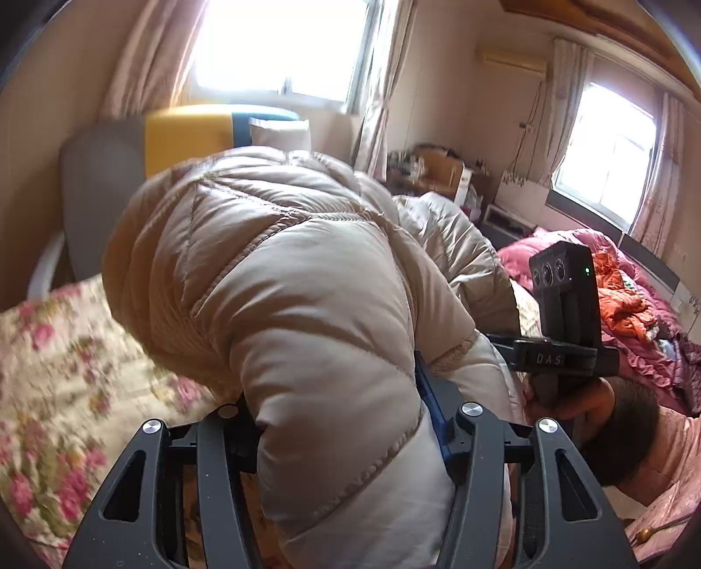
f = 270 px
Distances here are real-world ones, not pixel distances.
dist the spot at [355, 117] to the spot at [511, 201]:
1.9 m
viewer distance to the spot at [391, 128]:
2.0 m
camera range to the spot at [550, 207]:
2.2 m
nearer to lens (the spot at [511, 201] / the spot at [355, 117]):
The spot at [355, 117]
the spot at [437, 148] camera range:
2.4 m
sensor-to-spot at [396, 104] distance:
1.8 m
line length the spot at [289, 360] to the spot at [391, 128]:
2.4 m
